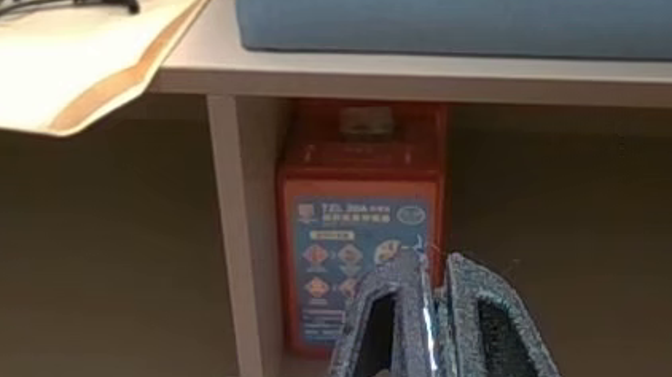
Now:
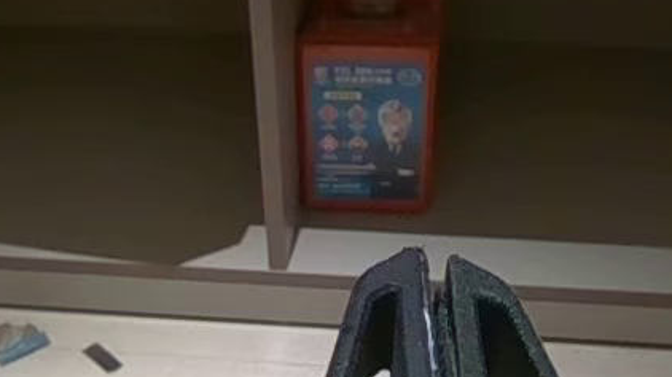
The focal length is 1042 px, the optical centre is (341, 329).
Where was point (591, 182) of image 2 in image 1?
[623, 315]
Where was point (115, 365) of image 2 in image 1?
out of view
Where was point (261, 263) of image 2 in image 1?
out of view
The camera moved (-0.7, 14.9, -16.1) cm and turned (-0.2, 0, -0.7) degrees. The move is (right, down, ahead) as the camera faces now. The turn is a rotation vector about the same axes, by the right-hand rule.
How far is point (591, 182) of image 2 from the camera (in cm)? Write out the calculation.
In image 1: (623, 315)
Lens distortion: small
Corrected for the turn = (623, 315) rotated by (0.2, 0, 0.7) degrees = (623, 315)
Disparity in y = 315 - 182 = 133 px
Pixels from centre = 315 - 329 = -14 px
Depth = (focal length * move down - pixels from centre * move ahead) / disparity = (1042 * 14.9 - (-14) * (-16.1)) / 133 = (15525.8 - 225.4) / 133 = 15300.4 / 133 = 115.0 cm
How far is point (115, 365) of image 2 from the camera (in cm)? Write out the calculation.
In image 1: out of view, so can't triangulate
Estimated depth: about 105.9 cm
